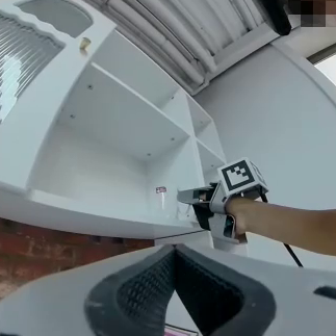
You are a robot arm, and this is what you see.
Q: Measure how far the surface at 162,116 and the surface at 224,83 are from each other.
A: 51.0 inches
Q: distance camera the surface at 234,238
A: 10.6 inches
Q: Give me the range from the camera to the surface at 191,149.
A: 20.9 inches
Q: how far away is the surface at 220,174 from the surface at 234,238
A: 5.0 inches
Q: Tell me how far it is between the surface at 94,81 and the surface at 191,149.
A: 14.1 inches
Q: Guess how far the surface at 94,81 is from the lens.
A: 13.7 inches
